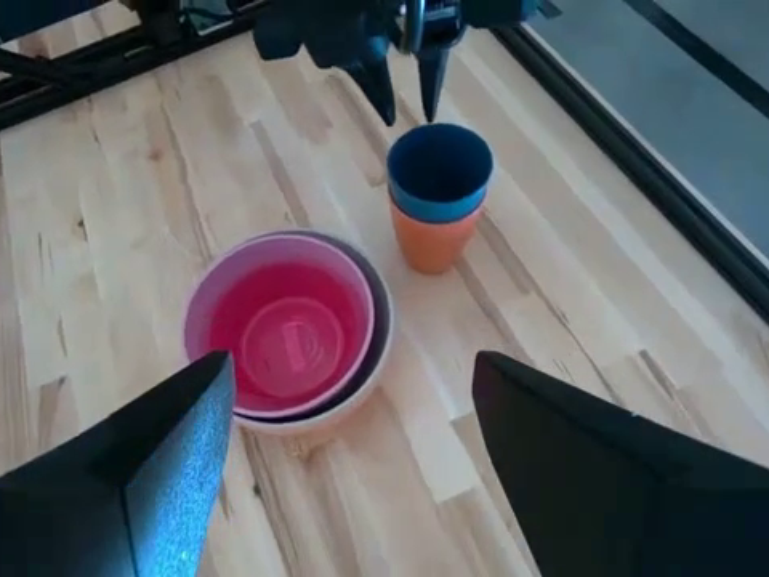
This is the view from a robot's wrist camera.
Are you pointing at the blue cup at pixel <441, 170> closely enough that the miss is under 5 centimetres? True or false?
false

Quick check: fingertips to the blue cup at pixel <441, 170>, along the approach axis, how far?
Estimated 34.3 centimetres.

